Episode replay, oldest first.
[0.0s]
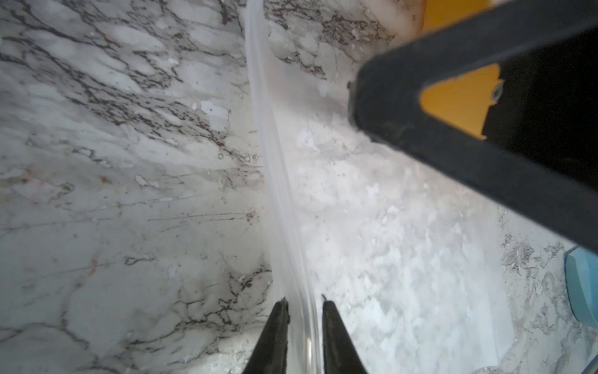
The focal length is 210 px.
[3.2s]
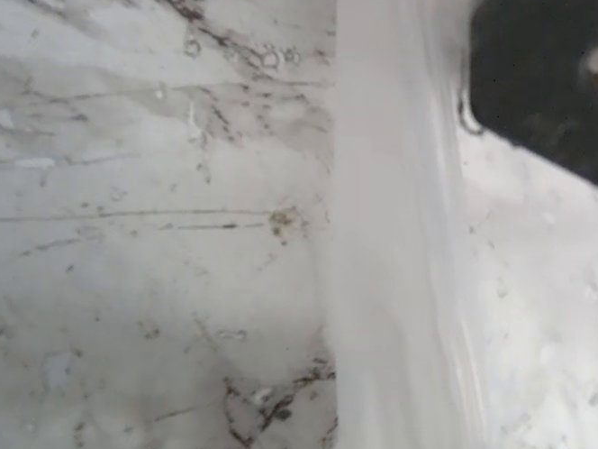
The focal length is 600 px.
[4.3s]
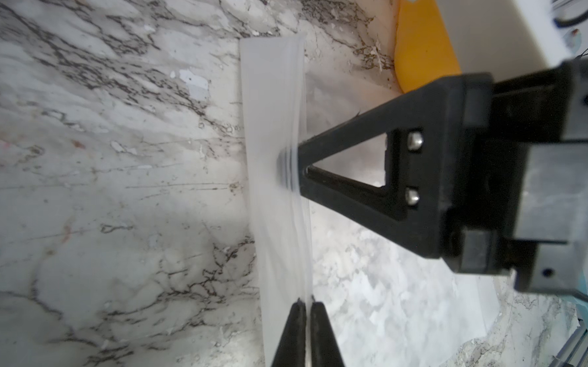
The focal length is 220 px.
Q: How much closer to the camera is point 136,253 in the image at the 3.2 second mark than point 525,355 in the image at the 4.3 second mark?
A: 172 millimetres
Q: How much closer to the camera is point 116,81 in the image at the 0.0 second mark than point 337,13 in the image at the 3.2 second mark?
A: 40 millimetres
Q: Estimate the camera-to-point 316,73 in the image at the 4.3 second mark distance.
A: 173 millimetres
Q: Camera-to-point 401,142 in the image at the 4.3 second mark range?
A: 86 millimetres
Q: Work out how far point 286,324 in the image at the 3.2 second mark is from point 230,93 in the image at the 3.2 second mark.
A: 46 millimetres
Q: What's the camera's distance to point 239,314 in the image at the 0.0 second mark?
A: 116 millimetres
